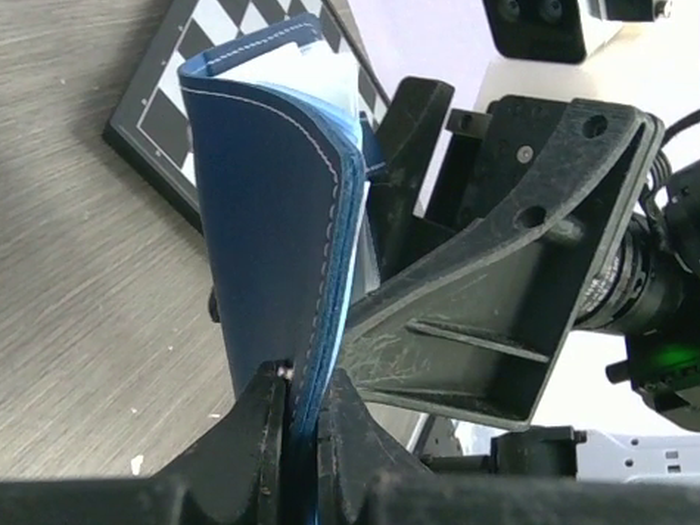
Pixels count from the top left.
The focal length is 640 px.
I want the one farther from the camera, point (165, 101) or point (58, 149).
Answer:
point (165, 101)
Is it the case that point (668, 111) lies farther from the camera than point (78, 239)? True or false?
Answer:
true
What distance separates point (379, 471) from the camera? Report lengths in inches.
Answer:
3.2in
please estimate depth for point (529, 11)
Report lengths in inches.
Answer:
9.2in
Give the depth of point (439, 214) relative to the camera. Report lengths in inches.
Answer:
9.9in
Estimate the true distance between point (58, 149) and point (165, 101). Report lengths in inches.
Answer:
2.9in
Please determine how far apart point (529, 11) and point (668, 111) are. Report lengths in inches.
Answer:
19.5in
